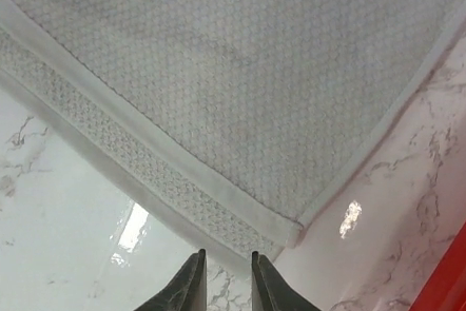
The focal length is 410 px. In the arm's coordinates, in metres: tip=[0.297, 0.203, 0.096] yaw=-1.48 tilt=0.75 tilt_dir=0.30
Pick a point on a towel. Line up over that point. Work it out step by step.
Towel: pixel (229, 82)
Going straight down, the gripper lands at: (259, 222)
Gap right in the picture ≈ -0.016 m
Gap up in the picture ≈ 0.076 m
Picture right, in the arm's axes = (cos(yaw), sin(yaw)) = (cos(-1.48), sin(-1.48)) = (0.091, -0.996)
Picture up, in the arm's axes = (-sin(yaw), cos(yaw)) = (0.996, 0.091)
Move = gap right × picture right + gap up × picture up = -0.016 × (0.091, -0.996) + 0.076 × (0.996, 0.091) = (0.074, 0.023) m
Goal = tip + move = (0.297, 0.203) + (0.074, 0.023) = (0.371, 0.226) m
Length of the move = √(0.074² + 0.023²) = 0.077 m
Lined up before moving (within 0.02 m)? 0.077 ≥ 0.02, so no
